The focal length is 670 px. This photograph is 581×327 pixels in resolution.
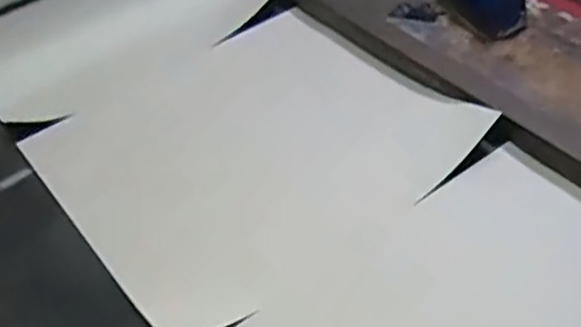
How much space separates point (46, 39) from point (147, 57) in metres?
0.195

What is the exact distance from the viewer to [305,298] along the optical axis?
77.3 cm

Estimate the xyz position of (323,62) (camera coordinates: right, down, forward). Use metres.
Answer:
(0.052, -0.143, 0.999)

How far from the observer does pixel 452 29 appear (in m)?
0.987

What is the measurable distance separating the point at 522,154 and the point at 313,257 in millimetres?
269

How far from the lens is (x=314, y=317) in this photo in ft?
2.521

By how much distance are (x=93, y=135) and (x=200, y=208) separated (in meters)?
0.213

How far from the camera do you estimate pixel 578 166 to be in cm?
69.0

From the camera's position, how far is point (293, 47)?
1.039 m

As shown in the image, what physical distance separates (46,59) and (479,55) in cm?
66.4

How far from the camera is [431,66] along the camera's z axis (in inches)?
34.32

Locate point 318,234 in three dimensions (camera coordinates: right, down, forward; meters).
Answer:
(0.034, 0.083, 0.784)

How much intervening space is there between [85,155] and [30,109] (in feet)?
0.522

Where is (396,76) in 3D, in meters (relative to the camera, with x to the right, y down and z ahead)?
(0.145, -0.115, 0.911)

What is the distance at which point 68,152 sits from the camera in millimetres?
928

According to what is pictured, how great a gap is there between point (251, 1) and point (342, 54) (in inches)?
8.32

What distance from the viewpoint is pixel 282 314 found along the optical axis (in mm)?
777

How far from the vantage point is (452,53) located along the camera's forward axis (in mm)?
917
